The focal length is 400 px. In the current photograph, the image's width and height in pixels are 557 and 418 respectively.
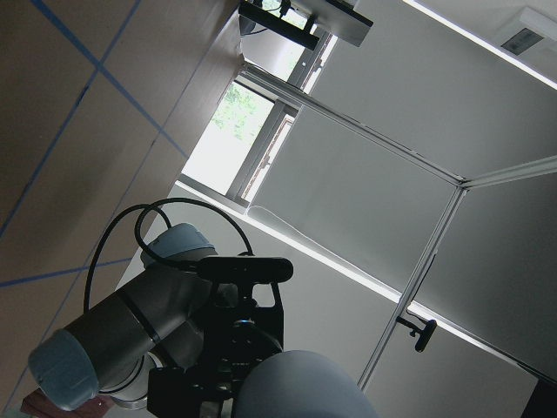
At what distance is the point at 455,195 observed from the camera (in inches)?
58.92

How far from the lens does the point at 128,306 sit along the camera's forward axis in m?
0.42

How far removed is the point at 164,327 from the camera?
424mm

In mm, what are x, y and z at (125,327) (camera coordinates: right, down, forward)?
(-153, 117, 405)

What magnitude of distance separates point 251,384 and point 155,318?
17.6 centimetres

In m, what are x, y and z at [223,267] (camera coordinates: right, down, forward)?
(-0.054, 0.056, 0.394)

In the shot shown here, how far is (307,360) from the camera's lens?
0.29 metres

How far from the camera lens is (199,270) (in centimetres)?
39.7

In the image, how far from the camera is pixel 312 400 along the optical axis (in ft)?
0.81

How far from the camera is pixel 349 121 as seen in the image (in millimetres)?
1551

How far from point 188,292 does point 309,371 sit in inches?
8.00

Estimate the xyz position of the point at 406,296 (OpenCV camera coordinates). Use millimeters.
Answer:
(612, 409, 1926)

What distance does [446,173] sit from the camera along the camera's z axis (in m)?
1.51

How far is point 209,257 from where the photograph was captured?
0.40 meters

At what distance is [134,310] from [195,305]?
0.205ft
